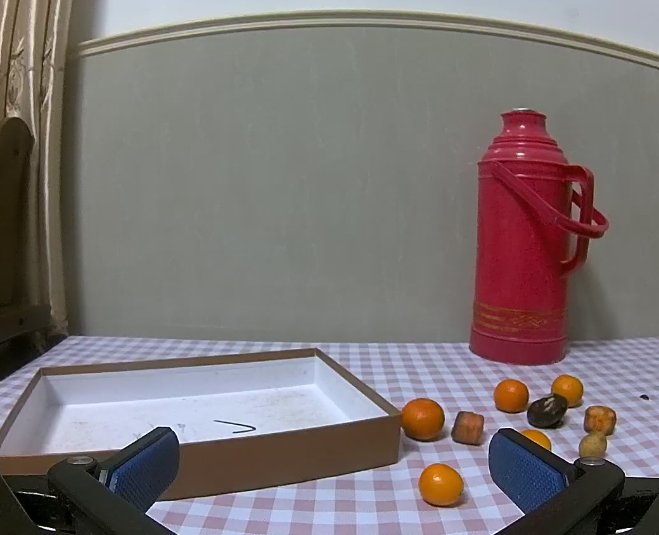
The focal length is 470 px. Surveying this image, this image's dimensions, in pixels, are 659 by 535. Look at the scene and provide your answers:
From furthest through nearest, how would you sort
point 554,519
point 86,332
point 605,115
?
point 86,332 → point 605,115 → point 554,519

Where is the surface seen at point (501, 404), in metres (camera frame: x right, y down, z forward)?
(0.183, 0.142, 0.464)

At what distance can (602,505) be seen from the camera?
0.07 m

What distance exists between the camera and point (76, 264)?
79.1cm

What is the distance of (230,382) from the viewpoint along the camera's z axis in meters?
0.52

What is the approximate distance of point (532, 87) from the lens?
73.1cm

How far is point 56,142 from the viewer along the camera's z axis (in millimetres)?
732

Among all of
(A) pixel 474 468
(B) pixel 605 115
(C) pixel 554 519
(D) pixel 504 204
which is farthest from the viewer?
(B) pixel 605 115

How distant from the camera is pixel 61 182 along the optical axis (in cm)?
77.7

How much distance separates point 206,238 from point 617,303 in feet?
2.44

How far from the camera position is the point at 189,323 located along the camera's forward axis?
79.3cm

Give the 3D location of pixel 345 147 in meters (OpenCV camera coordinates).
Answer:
(0.026, -0.195, 0.755)

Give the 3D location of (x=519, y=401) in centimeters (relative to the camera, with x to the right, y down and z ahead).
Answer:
(20.0, 13.8, 45.6)

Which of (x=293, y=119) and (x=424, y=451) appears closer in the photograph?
(x=424, y=451)

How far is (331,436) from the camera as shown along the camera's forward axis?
344mm

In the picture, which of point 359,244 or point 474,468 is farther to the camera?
point 359,244

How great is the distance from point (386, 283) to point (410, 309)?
2.33 inches

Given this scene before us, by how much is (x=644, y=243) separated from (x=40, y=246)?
1100mm

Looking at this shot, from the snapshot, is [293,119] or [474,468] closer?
[474,468]

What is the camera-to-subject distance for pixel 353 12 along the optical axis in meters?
0.73

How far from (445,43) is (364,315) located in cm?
48.8

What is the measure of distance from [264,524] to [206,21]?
781 mm

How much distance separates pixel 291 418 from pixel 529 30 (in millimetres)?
749
